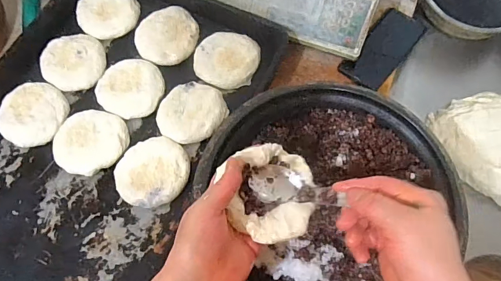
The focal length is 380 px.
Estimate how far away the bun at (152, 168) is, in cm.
56.1
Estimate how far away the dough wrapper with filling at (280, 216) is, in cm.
37.6
